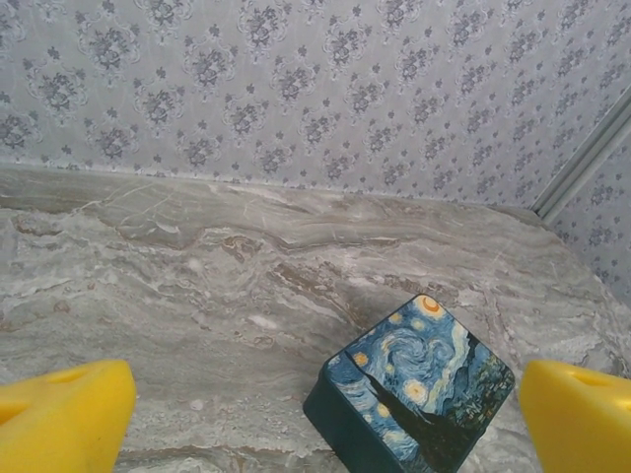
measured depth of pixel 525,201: 0.879 metres
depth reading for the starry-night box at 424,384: 0.348 metres
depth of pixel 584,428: 0.071 metres
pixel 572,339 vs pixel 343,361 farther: Pixel 572,339
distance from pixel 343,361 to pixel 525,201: 0.734 metres
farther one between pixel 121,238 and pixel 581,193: Pixel 581,193
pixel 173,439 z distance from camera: 0.321 metres
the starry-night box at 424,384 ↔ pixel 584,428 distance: 0.297 metres
